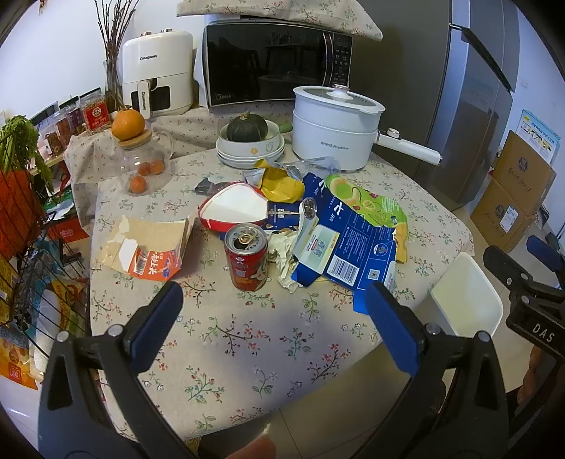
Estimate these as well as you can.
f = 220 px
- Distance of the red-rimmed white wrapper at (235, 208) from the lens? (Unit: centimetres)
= 35.9
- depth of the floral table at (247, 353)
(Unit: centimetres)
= 22.4
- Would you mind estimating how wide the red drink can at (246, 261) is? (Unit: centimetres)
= 4.6
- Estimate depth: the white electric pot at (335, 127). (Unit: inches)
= 16.7
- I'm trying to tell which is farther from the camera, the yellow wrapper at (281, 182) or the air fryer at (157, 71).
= air fryer
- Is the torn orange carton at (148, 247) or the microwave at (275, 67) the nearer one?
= torn orange carton
